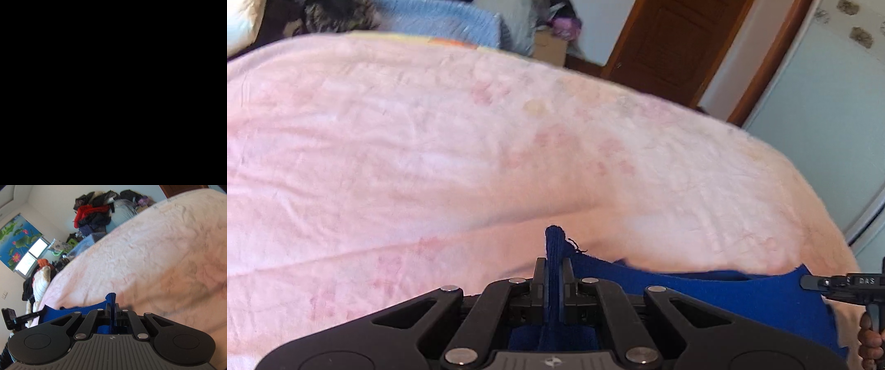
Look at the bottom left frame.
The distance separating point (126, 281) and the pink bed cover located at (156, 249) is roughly 3.6 inches.
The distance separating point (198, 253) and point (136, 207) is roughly 68.2 inches.
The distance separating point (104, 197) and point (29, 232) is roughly 80.4 inches.
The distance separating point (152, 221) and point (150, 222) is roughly 0.3 inches.
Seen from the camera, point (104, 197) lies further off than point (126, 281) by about 43.8 inches.
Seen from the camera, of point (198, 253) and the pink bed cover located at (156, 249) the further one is the pink bed cover located at (156, 249).
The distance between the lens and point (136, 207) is 55.0 inches.
